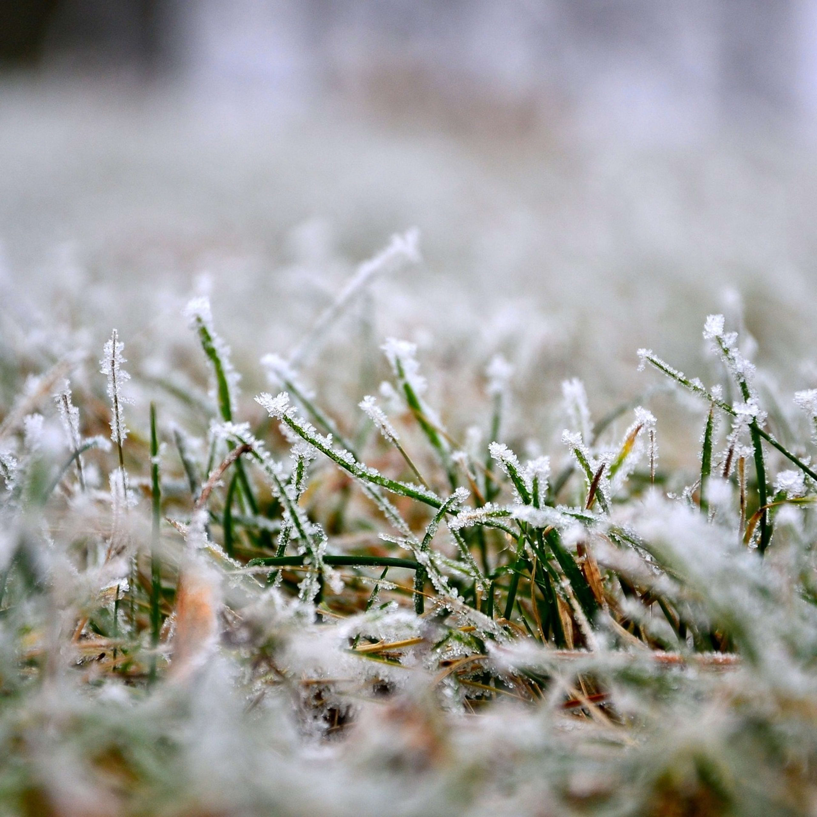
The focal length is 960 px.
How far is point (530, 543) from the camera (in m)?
0.126
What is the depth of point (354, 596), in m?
0.141
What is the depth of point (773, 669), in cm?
9.8
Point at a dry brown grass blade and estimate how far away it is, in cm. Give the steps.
Location: (194, 619)
Endpoints: (183, 681), (201, 564)
Apparent span = √((201 - 183)² + (681 - 564)²) = 118 px
True span ≈ 1.4 cm
Depth = focal length · true span / apparent span = 960 · 1.4 / 118 = 11.4 cm
